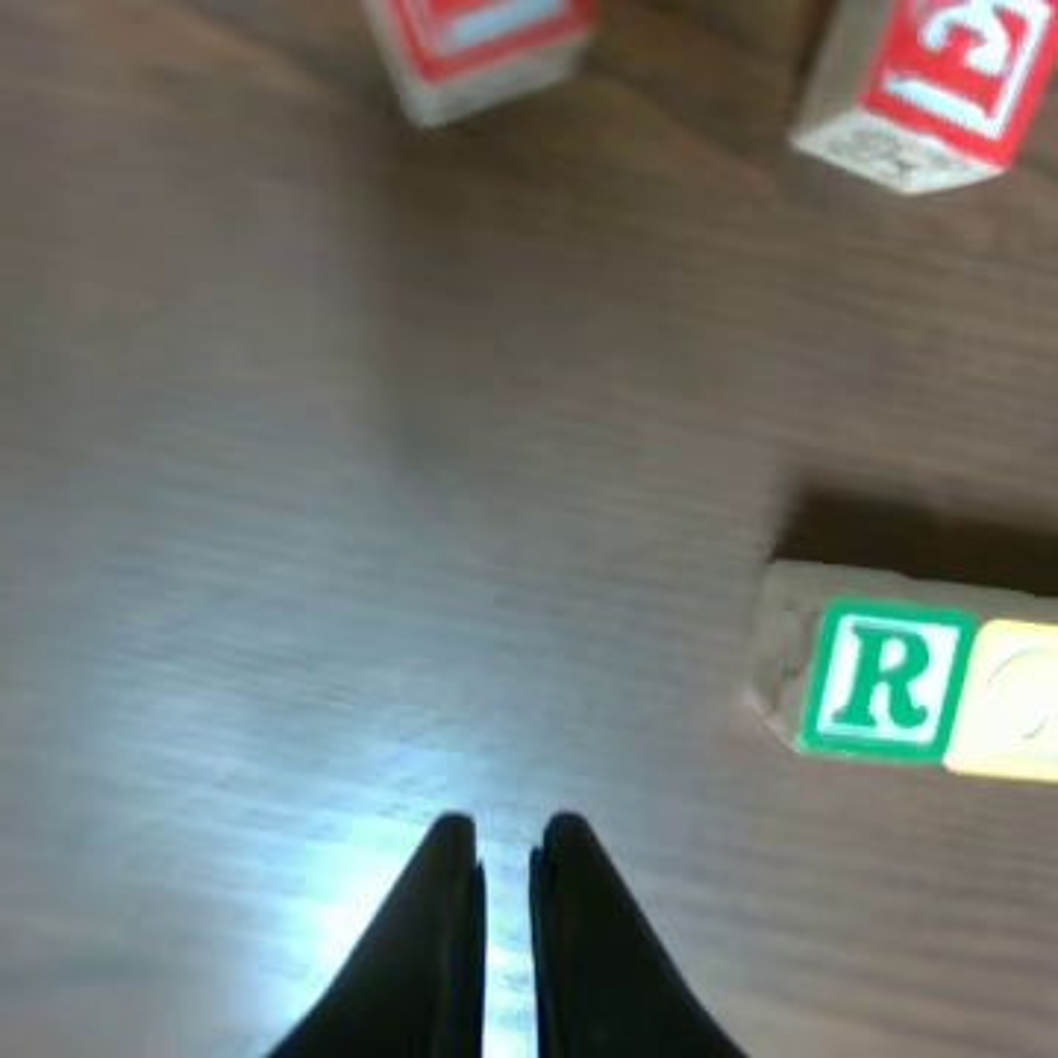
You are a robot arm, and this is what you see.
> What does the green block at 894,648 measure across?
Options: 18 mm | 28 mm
28 mm
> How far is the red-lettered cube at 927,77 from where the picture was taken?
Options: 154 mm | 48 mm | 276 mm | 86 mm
154 mm
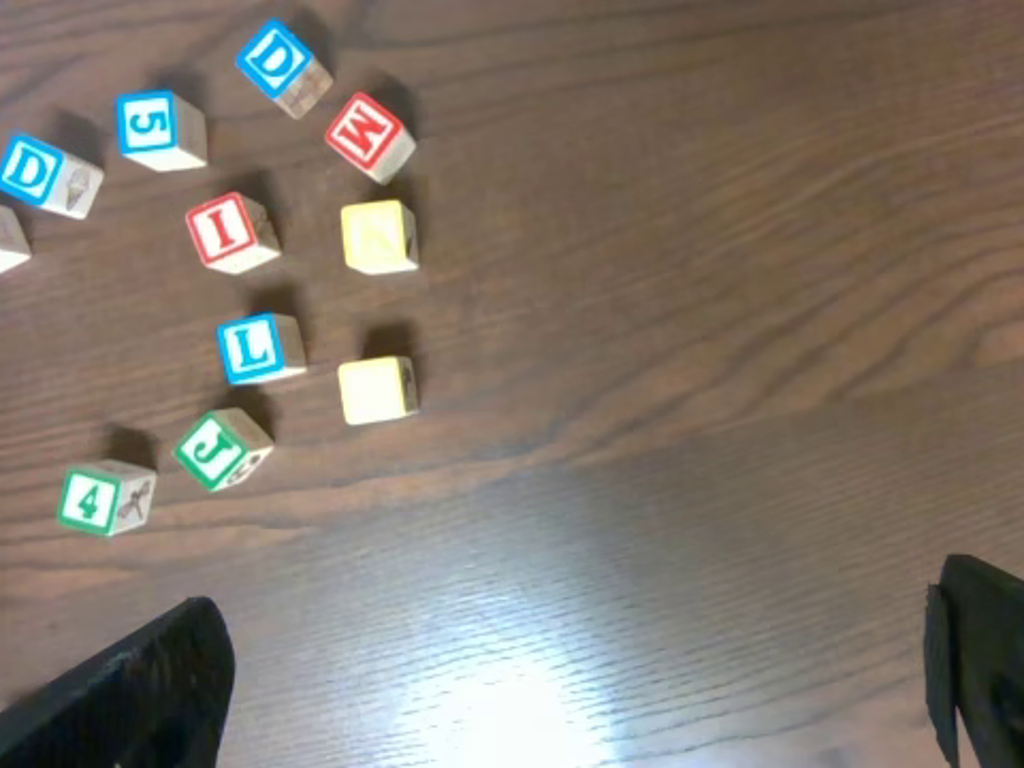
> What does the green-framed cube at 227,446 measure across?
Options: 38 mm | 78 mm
38 mm
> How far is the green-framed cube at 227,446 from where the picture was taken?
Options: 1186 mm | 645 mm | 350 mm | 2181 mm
350 mm
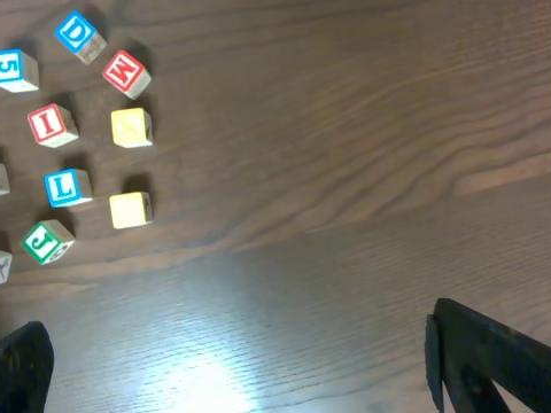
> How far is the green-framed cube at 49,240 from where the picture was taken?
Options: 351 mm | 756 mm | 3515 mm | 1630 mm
351 mm
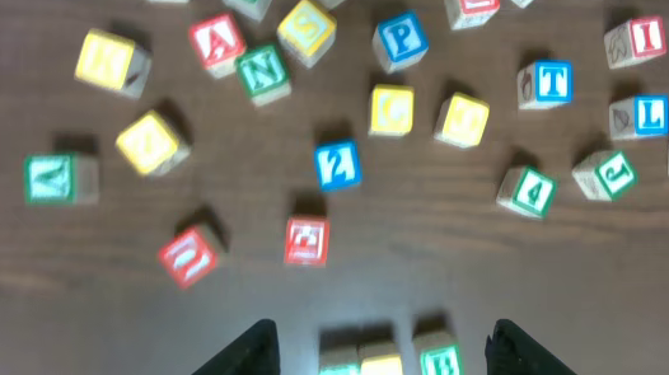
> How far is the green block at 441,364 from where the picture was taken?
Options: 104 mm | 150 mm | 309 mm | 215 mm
309 mm
